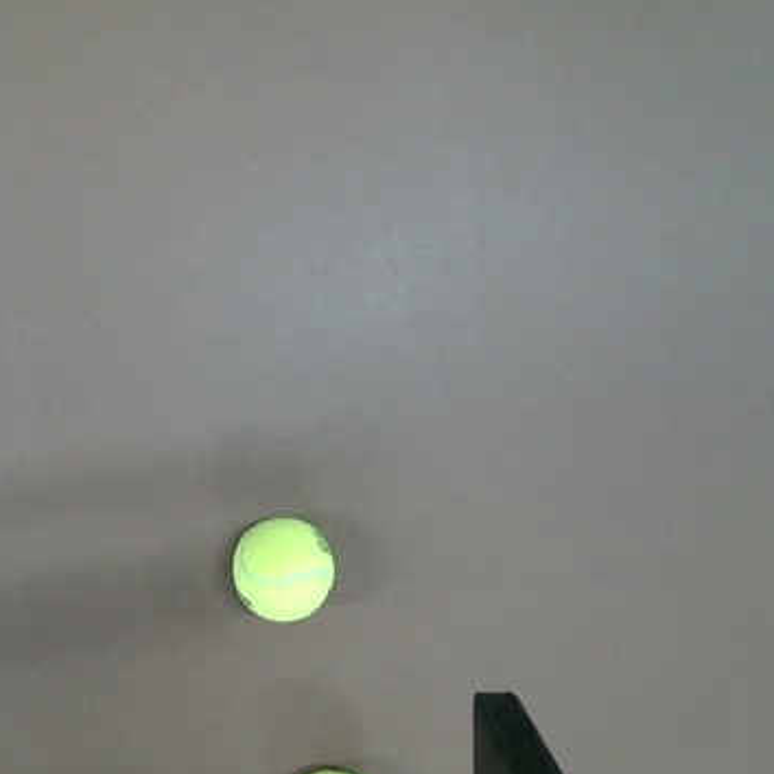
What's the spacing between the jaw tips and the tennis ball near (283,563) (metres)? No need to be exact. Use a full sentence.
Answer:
The gap from the gripper tips to the tennis ball near (283,563) is around 0.38 meters.
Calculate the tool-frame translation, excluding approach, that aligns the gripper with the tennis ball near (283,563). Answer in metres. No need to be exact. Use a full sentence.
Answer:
The alignment correction needed for the tennis ball near (283,563) in the gripper's frame is 0.02 meters to the right and 0.09 meters down.
